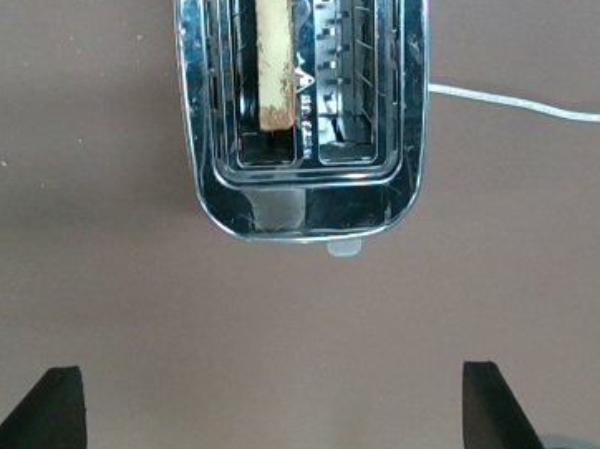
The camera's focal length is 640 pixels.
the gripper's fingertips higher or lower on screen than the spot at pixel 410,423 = higher
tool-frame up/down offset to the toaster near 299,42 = 9cm up
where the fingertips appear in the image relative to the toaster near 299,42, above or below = below
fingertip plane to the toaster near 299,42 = 25cm
